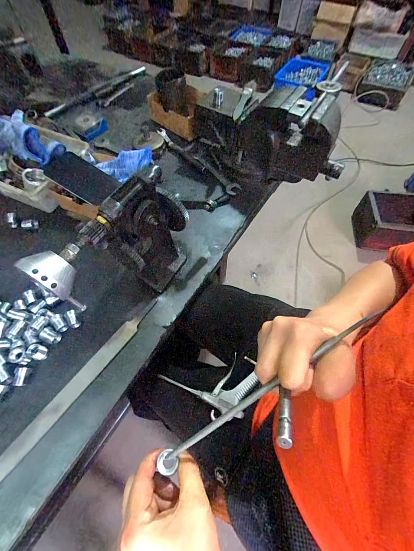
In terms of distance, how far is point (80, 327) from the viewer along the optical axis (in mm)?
381

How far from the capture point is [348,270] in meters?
1.165

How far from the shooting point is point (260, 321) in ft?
1.598

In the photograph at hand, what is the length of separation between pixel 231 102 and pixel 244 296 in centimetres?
41.8

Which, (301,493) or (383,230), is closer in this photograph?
(301,493)

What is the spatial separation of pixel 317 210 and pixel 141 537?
1.403m

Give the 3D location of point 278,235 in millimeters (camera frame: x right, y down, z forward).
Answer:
(349, -194, 1198)

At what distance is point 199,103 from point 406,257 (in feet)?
1.539

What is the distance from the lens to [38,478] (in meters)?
0.291

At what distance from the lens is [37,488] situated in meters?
0.287

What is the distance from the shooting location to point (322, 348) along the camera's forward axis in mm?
205

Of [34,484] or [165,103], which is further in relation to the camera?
[165,103]

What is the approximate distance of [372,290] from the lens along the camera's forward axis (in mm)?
307

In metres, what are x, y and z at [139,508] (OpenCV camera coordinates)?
(-0.055, 0.191, 0.201)

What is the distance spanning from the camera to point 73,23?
0.859 meters

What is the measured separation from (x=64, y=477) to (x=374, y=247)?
4.460 feet

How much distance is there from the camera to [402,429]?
7.80 inches

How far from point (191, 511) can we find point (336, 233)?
1.330 m

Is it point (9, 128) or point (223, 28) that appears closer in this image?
point (223, 28)

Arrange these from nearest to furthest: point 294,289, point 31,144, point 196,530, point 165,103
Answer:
1. point 196,530
2. point 31,144
3. point 165,103
4. point 294,289

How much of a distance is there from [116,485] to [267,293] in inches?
34.17

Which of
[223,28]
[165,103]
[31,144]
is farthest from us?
[165,103]

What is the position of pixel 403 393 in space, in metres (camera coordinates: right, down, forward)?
(0.160, 0.097, 0.200)
